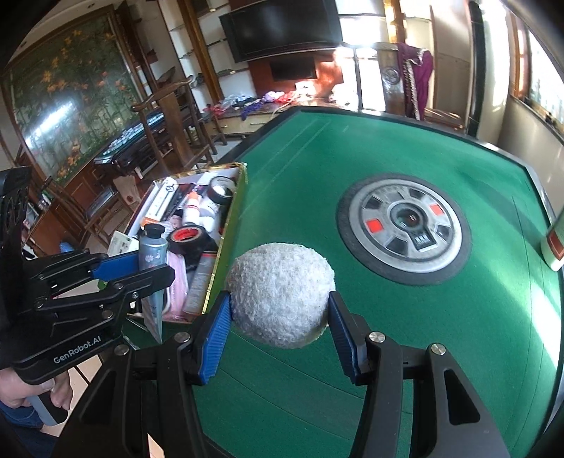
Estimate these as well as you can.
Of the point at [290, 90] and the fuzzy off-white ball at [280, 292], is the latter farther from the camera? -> no
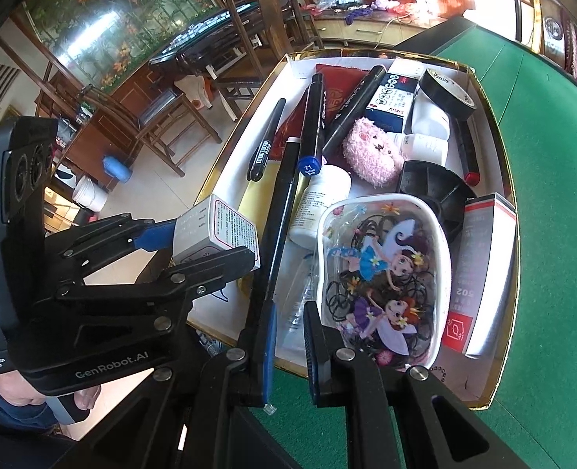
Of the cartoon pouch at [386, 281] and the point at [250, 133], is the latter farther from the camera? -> yes
